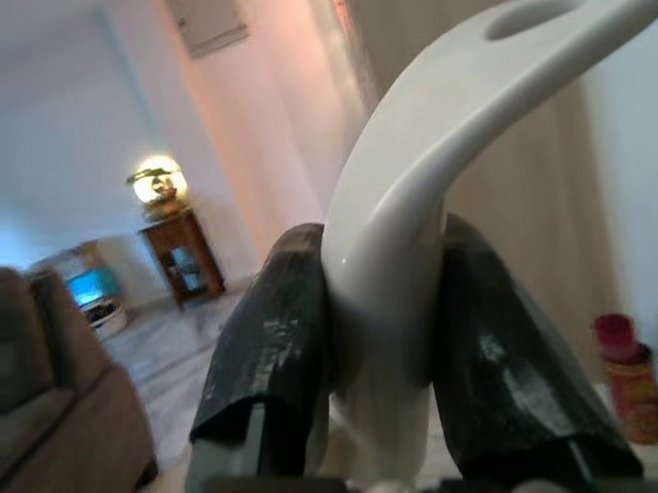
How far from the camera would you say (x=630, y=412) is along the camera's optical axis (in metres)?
0.95

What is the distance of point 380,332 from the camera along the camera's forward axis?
0.07 metres

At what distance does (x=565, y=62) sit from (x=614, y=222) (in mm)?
1074

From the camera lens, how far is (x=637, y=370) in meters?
0.90

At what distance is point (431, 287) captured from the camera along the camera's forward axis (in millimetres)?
67

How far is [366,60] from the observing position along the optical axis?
94.7cm

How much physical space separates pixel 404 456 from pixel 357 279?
5.0 cm

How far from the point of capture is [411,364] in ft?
0.24

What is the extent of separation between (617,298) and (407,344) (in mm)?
1231

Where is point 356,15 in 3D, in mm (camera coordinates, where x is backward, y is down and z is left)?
(-925, -497, -59)

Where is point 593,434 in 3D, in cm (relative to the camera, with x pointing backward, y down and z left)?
(-8.4, 4.0, -5.3)

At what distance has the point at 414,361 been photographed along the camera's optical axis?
2.91 inches

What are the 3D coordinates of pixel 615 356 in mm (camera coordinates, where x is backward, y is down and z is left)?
(-920, 261, -633)

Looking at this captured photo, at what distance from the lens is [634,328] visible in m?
0.93

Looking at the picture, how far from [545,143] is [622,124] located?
14.6 cm

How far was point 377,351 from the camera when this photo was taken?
0.07 metres
